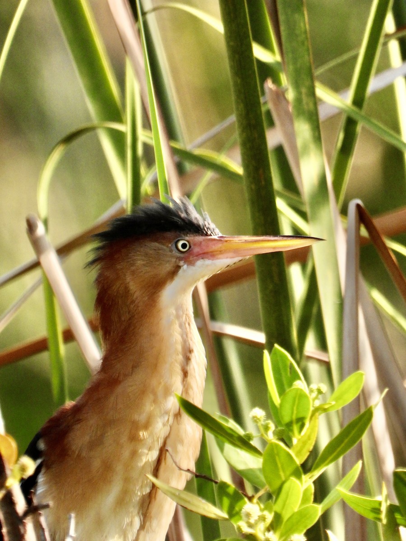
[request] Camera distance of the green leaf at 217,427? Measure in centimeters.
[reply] ~33.2 centimeters
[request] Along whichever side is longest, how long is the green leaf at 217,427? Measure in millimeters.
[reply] ~38 millimeters
